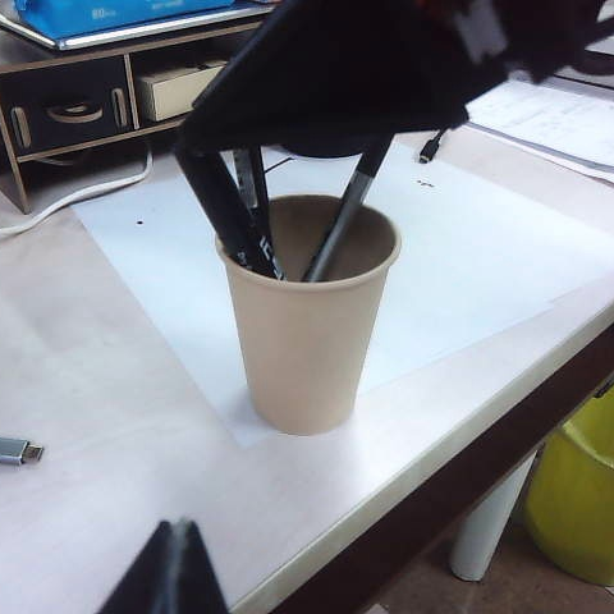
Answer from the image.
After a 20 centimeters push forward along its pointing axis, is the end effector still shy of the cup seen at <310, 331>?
no
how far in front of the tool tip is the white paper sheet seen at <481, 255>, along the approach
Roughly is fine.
Still 12 inches.
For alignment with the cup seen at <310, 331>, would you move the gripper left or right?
Right!
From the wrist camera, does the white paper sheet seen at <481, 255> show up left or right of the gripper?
The answer is right.
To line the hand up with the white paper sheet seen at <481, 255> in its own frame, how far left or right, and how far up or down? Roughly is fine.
Move the gripper 7 inches to the right and 3 inches down.
